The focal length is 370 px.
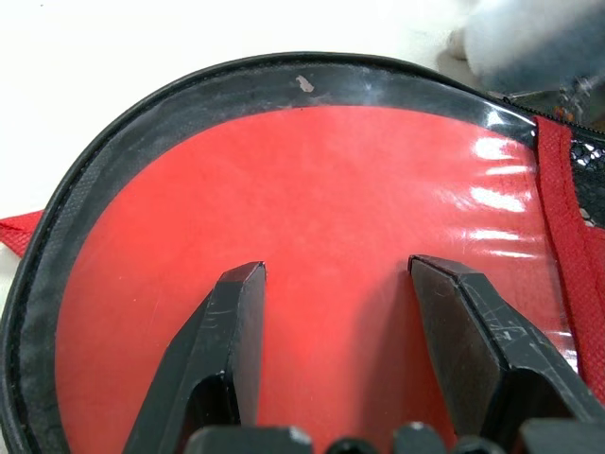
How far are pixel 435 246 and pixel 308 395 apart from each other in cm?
6.0

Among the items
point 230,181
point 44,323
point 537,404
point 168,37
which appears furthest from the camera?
point 168,37

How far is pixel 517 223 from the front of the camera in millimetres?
123

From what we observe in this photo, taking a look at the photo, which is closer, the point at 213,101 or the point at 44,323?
the point at 44,323

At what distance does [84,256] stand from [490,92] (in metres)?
0.18

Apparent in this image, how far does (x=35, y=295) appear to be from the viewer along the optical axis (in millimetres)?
99

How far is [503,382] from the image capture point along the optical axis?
6.2 centimetres

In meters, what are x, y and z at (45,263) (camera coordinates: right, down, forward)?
(-0.072, 0.010, 0.103)

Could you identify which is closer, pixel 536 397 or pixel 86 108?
pixel 536 397

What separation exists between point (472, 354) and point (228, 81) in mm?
125

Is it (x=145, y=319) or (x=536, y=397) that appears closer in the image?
(x=536, y=397)

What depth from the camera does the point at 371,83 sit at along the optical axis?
14.8 cm

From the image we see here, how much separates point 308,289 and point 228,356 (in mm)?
48

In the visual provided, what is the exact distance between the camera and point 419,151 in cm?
13.6

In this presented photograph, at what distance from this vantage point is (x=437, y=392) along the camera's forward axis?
0.10 m

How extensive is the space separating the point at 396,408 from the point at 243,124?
10.7 centimetres

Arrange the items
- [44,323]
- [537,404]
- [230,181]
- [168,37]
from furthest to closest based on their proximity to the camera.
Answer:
[168,37] → [230,181] → [44,323] → [537,404]

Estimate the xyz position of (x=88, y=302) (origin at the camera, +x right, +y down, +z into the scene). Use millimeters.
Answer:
(-59, 21, 102)

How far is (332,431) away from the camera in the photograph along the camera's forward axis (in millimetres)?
91

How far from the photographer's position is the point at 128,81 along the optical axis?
157 mm

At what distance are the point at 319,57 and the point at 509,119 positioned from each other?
78 millimetres

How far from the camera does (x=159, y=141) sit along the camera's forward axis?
13.2cm

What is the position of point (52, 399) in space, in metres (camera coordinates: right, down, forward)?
(-0.061, 0.042, 0.089)
